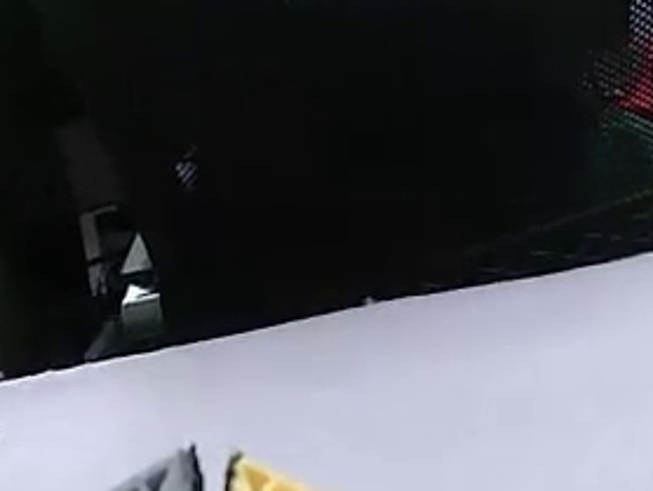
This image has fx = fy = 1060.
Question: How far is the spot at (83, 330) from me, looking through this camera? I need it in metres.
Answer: About 1.459 metres from the camera.

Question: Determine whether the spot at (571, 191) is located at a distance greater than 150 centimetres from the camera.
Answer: No.

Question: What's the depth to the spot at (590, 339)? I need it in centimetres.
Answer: 40.1 centimetres from the camera.

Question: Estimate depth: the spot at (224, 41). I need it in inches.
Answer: 21.2 inches, roughly.

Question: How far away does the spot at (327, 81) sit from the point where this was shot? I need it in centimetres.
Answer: The depth is 56.3 centimetres.

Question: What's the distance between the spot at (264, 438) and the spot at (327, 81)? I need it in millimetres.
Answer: Somewhere around 244 millimetres.

